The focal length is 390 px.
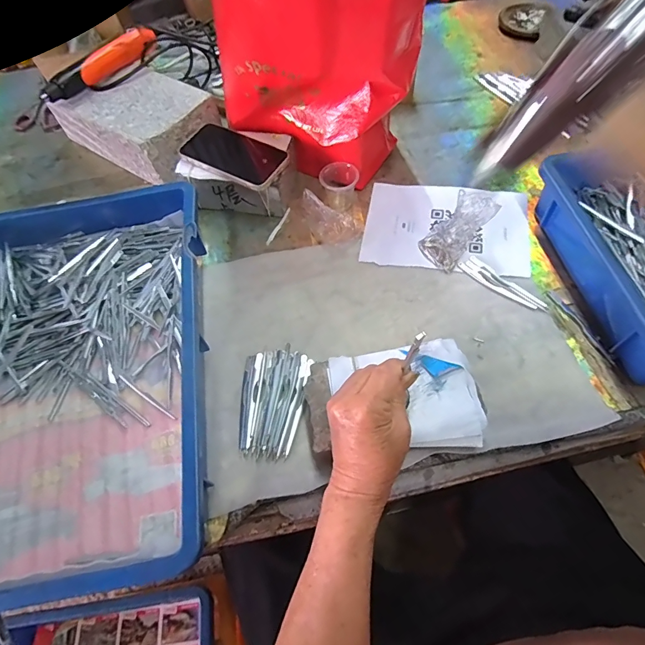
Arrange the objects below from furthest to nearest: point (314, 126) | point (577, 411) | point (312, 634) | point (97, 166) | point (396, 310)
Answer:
point (97, 166)
point (314, 126)
point (396, 310)
point (577, 411)
point (312, 634)

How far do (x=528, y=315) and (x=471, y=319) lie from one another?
0.06m

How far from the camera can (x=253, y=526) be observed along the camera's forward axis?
1.240 ft

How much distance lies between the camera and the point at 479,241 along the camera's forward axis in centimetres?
50.4

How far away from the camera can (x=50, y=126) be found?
2.219 feet

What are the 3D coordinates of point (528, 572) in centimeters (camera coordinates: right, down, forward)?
(21.9, 26.5, 41.4)

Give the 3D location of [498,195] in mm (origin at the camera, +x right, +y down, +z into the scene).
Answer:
(236, -170, 525)

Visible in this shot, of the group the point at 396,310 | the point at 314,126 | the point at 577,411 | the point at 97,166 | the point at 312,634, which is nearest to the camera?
the point at 312,634

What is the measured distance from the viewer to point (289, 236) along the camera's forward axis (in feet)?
1.78

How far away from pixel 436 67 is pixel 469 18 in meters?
0.16

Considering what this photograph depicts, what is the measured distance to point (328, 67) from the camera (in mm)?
422

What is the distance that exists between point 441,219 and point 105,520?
0.51 meters

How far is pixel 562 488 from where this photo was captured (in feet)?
1.40

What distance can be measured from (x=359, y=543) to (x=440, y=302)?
0.943 ft

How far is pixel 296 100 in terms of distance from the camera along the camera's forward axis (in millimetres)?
508

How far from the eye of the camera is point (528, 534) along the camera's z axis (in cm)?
42.6

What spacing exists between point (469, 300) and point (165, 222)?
1.327 ft

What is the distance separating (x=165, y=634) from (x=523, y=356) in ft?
1.96

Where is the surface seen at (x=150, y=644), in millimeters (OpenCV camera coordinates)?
(-236, 440, 535)

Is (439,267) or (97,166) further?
(97,166)

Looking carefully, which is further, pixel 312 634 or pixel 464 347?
pixel 464 347

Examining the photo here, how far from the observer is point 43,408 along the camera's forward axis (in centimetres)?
42.4
